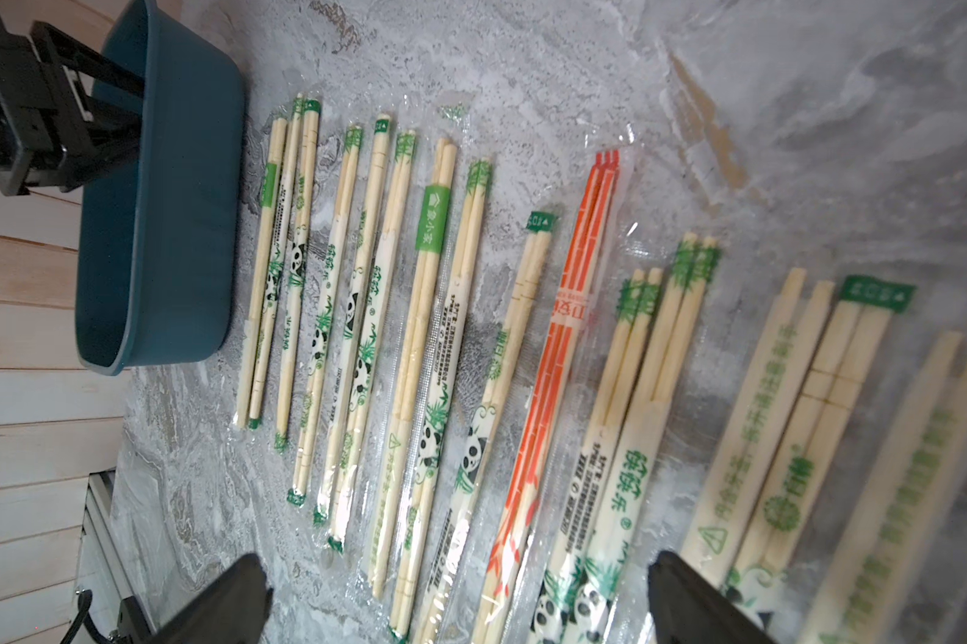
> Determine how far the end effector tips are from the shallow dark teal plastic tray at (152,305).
26.7 centimetres
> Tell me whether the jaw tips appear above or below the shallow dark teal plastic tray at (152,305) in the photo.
below
